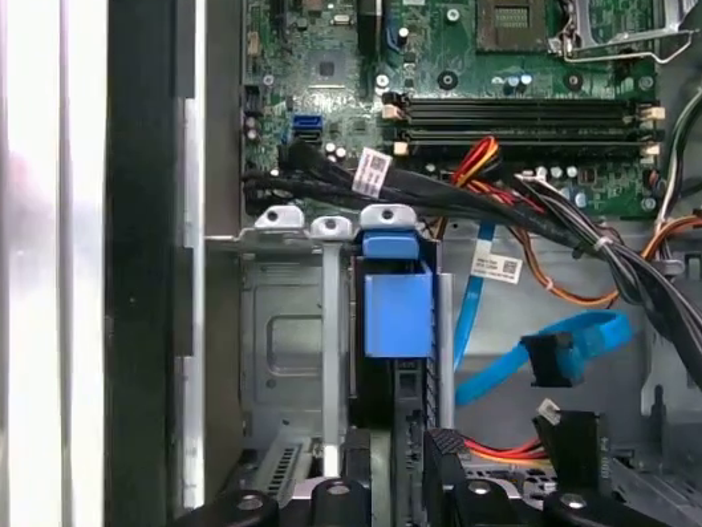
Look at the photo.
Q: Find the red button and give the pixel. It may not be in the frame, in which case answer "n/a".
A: n/a
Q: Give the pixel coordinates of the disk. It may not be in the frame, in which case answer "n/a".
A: (398, 313)
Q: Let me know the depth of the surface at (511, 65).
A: The z-distance from the camera to the surface at (511, 65) is 0.306 m.
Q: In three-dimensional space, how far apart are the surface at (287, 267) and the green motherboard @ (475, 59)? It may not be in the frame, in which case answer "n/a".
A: The Euclidean distance from the surface at (287, 267) to the green motherboard @ (475, 59) measures 0.167 m.
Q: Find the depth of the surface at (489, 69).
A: Measured from the camera, the surface at (489, 69) is 0.306 m away.
